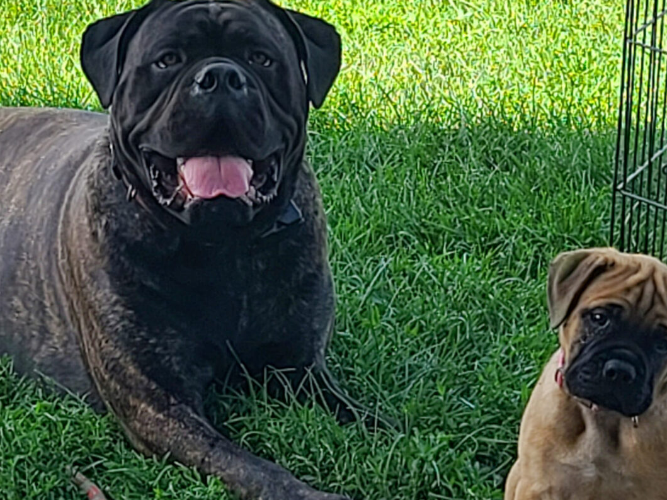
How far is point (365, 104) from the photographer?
6.13m

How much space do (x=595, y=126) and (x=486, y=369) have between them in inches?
73.0

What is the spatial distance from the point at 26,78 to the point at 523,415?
350 centimetres

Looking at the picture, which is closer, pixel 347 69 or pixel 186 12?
pixel 186 12

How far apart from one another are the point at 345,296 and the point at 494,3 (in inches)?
116

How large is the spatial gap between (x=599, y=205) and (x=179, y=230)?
182 cm

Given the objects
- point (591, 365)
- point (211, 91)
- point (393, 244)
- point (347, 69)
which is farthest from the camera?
point (347, 69)

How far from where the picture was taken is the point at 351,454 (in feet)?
12.7

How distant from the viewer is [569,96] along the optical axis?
6.15 metres

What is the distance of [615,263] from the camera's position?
3.13m

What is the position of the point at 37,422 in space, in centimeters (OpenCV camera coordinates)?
(-73, 43, 402)

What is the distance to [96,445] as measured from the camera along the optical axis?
393cm

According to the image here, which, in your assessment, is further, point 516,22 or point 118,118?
point 516,22

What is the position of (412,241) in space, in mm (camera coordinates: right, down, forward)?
(249, -27, 5094)

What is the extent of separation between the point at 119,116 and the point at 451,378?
1119 millimetres

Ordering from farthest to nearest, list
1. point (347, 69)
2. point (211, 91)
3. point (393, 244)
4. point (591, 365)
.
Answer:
point (347, 69)
point (393, 244)
point (211, 91)
point (591, 365)

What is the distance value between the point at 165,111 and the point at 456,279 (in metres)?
1.33

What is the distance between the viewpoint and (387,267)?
489cm

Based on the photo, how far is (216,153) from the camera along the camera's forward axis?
3.82m

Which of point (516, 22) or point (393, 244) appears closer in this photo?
point (393, 244)

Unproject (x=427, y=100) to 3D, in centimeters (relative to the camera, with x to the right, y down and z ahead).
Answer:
(36, -57, 614)

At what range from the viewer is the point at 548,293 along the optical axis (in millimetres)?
3179

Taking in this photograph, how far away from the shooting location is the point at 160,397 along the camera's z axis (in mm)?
3924
